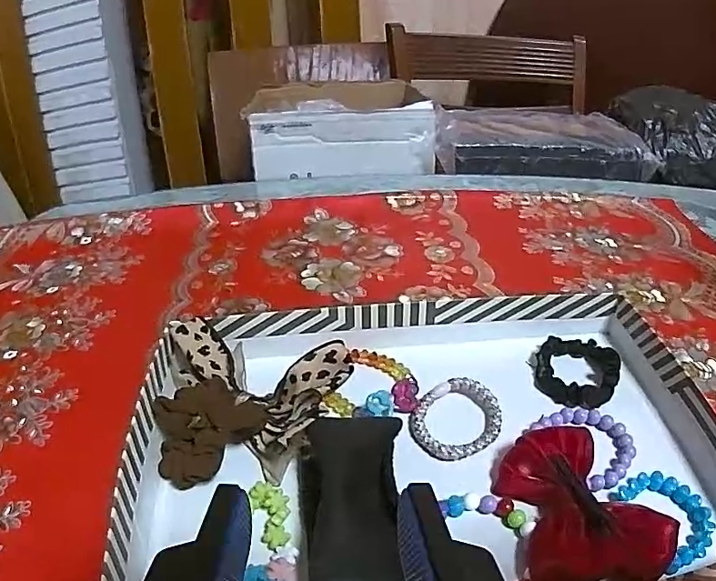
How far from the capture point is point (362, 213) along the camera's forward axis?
597mm

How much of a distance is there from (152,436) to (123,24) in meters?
1.114

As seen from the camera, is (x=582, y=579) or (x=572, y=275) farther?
(x=572, y=275)

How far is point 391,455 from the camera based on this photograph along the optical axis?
0.917 ft

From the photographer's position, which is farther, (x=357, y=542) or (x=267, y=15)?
(x=267, y=15)

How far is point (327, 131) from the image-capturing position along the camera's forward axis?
0.739 m

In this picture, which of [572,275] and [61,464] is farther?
[572,275]

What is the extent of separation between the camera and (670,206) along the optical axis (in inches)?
24.77

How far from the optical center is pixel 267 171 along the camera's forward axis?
2.507 ft

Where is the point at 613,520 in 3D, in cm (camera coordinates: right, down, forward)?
(12.7, 10.8, 23.6)

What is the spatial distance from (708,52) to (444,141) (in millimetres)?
865

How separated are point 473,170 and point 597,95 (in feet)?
1.882

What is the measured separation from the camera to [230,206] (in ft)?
1.960

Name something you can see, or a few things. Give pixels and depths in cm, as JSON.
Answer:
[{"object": "chair", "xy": [486, 60], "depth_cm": 96.8}, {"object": "striped-rim white tray", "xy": [422, 310], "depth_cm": 37.8}, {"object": "leopard bow", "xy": [302, 390], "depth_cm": 29.9}, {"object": "red bow", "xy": [586, 510], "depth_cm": 24.3}, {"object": "black scrunchie", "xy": [579, 369], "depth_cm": 36.8}, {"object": "black pouch", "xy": [349, 501], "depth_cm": 24.1}]

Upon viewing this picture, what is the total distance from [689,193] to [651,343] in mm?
491

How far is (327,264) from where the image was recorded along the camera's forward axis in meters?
0.506

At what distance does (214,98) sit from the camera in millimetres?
1046

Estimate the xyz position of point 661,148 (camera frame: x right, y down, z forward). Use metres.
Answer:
(0.500, -0.246, 0.809)
